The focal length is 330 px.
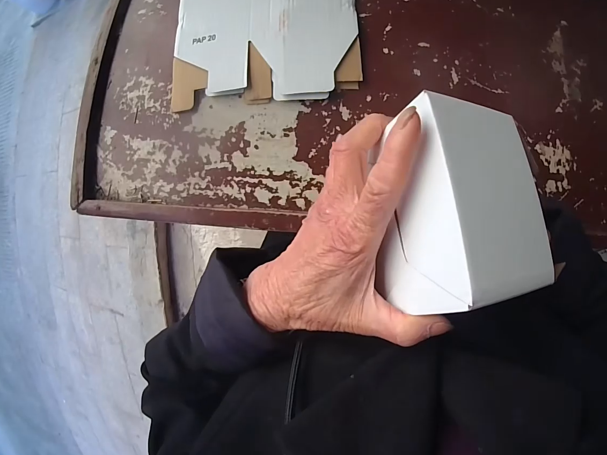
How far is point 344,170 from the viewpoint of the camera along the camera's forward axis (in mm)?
195

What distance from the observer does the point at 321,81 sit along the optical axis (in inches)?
11.82

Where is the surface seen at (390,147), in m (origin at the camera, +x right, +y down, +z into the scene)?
(0.042, -0.039, 0.155)

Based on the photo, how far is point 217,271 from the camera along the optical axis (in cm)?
24.1

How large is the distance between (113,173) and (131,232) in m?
0.805

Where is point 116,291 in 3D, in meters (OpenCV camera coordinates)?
(-0.813, 0.277, 1.245)

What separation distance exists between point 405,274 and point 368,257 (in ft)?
0.078

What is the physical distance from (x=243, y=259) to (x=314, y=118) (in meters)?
0.159

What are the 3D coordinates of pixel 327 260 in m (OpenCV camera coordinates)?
(0.014, 0.019, 0.191)

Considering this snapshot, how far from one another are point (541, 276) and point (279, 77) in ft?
0.935

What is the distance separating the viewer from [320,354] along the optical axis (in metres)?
0.218

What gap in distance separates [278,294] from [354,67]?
0.763 ft

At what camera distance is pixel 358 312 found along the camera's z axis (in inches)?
7.51

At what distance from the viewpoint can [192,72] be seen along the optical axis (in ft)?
1.028

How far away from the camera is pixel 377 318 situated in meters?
0.184

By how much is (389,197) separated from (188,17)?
320 mm

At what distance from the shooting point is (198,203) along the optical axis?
1.097 ft

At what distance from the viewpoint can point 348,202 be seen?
0.195 metres
